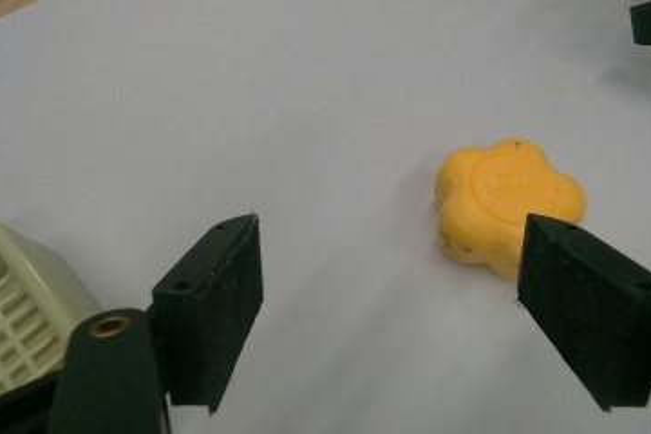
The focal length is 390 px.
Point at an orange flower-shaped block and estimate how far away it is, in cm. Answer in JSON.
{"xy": [507, 201], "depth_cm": 16.2}
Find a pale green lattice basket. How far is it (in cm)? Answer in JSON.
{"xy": [8, 306], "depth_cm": 16.3}
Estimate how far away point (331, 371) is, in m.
0.163
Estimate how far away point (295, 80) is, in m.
0.250
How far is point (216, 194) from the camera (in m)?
0.208
